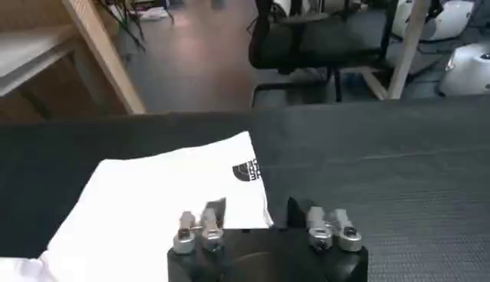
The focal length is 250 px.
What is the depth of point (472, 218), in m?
0.193
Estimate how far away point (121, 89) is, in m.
0.915
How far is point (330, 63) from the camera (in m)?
1.303
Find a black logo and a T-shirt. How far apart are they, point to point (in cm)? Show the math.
Black logo: at (248, 170), depth: about 25.8 cm
T-shirt: at (161, 199), depth: about 24.5 cm
Gap in the image plane: about 9.0 cm
Depth gap = 25.8 - 24.5 = 1.3 cm
Total distance = sqrt(gap in the image plane^2 + depth gap^2) = sqrt(9.0^2 + 1.3^2) = 9.1 cm
